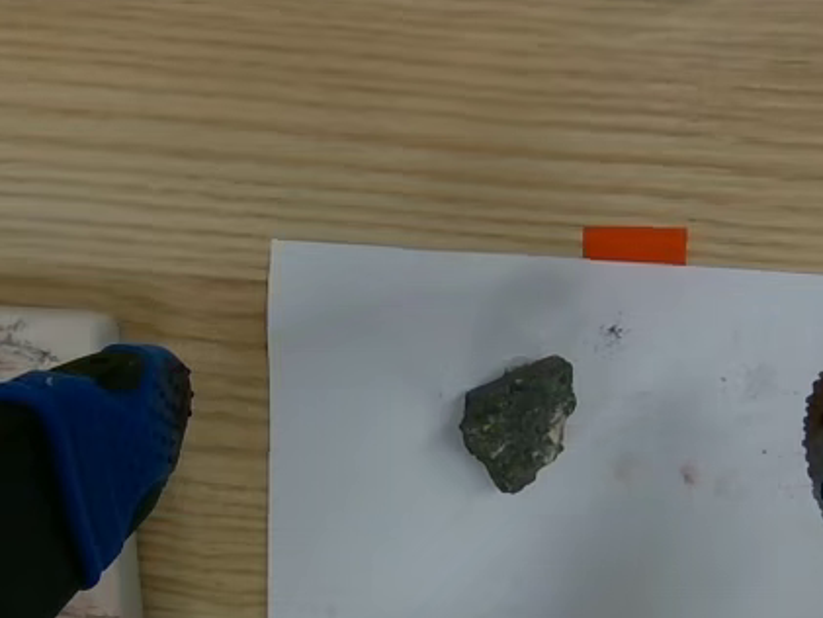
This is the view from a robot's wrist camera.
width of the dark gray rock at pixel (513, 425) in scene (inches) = 1.0
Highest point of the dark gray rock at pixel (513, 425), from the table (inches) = 0.8
